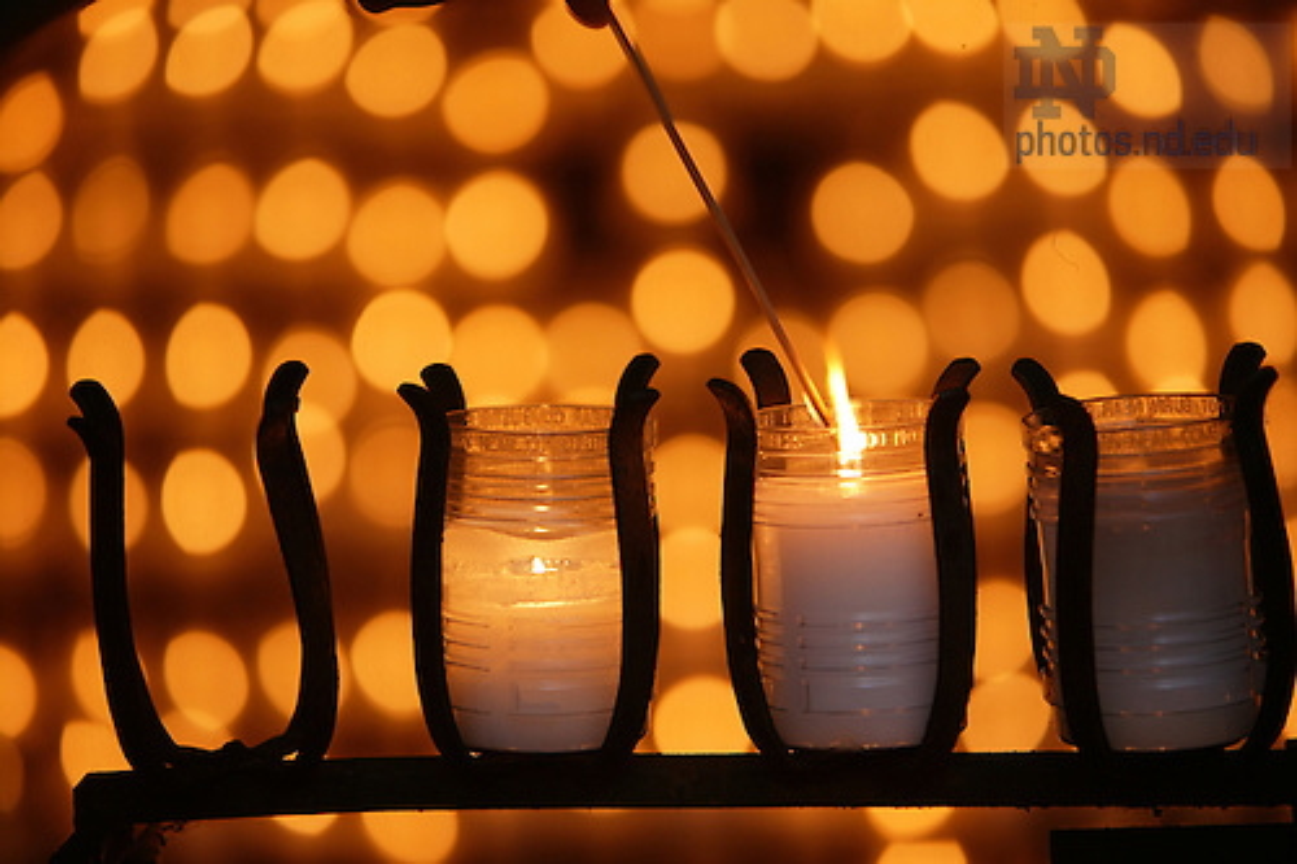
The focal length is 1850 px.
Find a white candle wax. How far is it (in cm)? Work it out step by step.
Position in the image: (846, 608)
Endpoints: (839, 478), (854, 748)
Size in the image = √((854 − 839)² + (748 − 478)²) = 270 px
Physical size ≈ 7.6 cm
Depth = focal length × physical size ÷ size in the image = 1850 × 7.6 ÷ 270 = 52.1 cm
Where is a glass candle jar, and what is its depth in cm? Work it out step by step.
Position in the image: (1158, 572)
Endpoints: (1134, 398), (1181, 748)
Size in the image = √((1181 − 1134)² + (748 − 398)²) = 353 px
Physical size ≈ 9.9 cm
Depth = focal length × physical size ÷ size in the image = 1850 × 9.9 ÷ 353 = 51.9 cm
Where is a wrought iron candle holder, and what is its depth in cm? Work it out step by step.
Position in the image: (297, 559)
Endpoints: (94, 382), (234, 766)
Size in the image = √((234 − 94)² + (766 − 382)²) = 409 px
Physical size ≈ 11.9 cm
Depth = focal length × physical size ÷ size in the image = 1850 × 11.9 ÷ 409 = 53.8 cm
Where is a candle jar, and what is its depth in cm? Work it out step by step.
Position in the image: (533, 572)
Endpoints: (533, 406), (538, 748)
Size in the image = √((538 − 533)² + (748 − 406)²) = 342 px
Physical size ≈ 9.8 cm
Depth = focal length × physical size ÷ size in the image = 1850 × 9.8 ÷ 342 = 53.0 cm
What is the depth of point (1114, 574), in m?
0.52
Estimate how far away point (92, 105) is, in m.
0.67
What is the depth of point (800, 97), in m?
0.64
